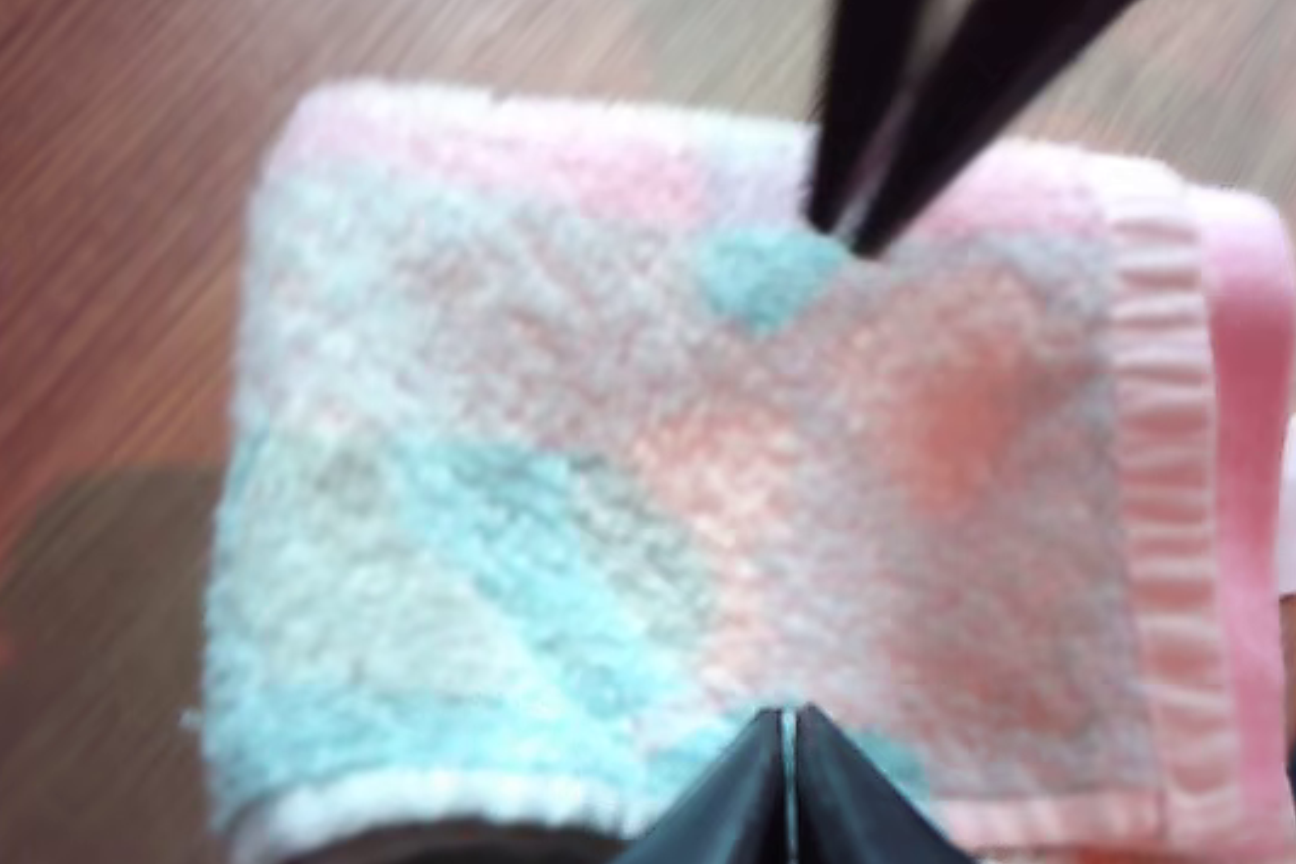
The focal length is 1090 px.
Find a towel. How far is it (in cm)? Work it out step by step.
Position in the image: (607, 467)
Opposite edges: (227, 486), (1272, 545)
Apparent span = √((1272 − 227)² + (545 − 486)²) = 1047 px
Actual span ≈ 12.7 cm
Distance = focal length × actual span ÷ apparent span = 1090 × 12.7 ÷ 1047 = 13.2 cm
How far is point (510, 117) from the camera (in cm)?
14.0
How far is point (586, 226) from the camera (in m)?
0.137
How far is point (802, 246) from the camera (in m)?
0.142
